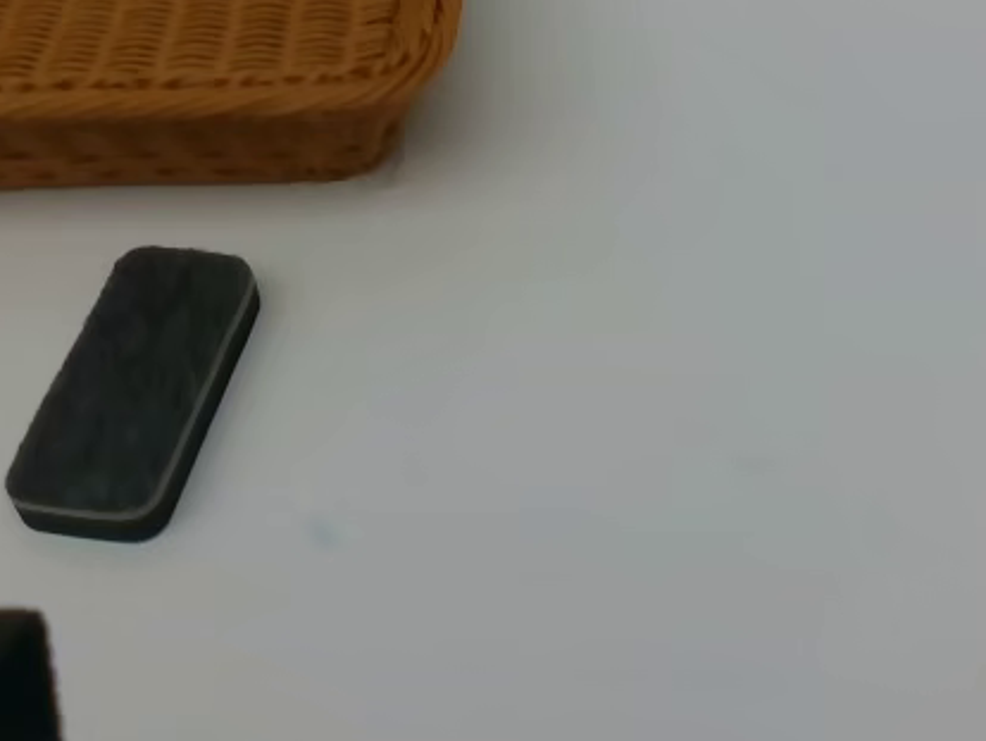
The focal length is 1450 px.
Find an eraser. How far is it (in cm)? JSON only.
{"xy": [134, 389], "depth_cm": 47.1}
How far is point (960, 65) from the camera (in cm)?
59.4
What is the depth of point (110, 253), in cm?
53.9
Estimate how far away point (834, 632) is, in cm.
41.6
